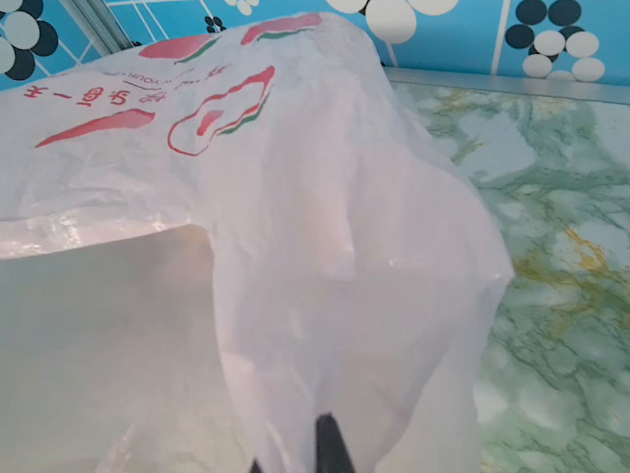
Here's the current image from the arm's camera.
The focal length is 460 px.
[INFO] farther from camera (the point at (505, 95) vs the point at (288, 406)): point at (505, 95)
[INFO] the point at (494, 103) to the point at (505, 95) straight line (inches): 0.5
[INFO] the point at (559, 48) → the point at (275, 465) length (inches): 17.3
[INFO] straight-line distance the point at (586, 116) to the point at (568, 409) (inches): 8.6
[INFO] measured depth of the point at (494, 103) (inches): 15.9
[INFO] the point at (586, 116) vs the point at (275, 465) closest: point at (275, 465)
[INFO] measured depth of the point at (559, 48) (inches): 15.8
